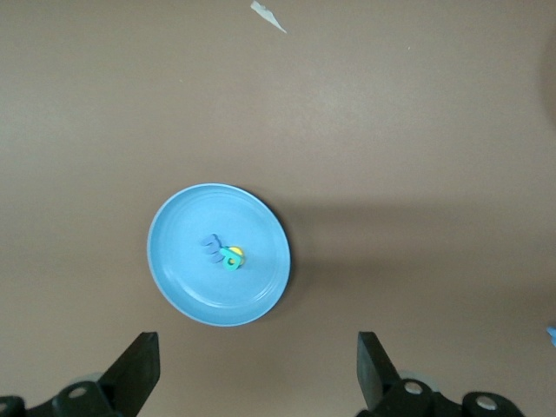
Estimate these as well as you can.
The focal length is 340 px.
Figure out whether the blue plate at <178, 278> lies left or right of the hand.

left

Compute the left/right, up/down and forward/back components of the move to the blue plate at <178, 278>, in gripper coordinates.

13.4 cm to the left / 5.8 cm down / 30.5 cm forward

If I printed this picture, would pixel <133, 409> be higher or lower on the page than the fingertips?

lower

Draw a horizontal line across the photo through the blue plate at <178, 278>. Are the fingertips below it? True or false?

true

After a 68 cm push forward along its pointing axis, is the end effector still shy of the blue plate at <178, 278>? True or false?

false

